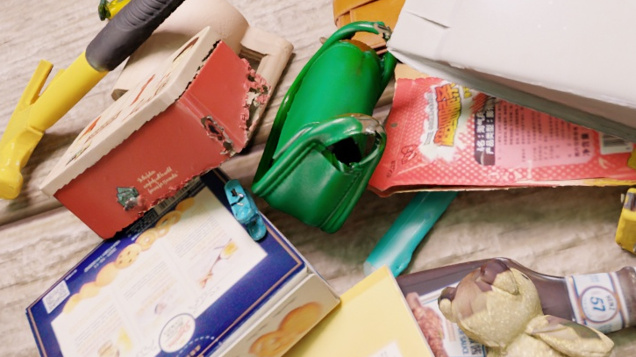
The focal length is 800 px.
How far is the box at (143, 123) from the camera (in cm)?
58.7
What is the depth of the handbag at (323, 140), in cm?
56.5
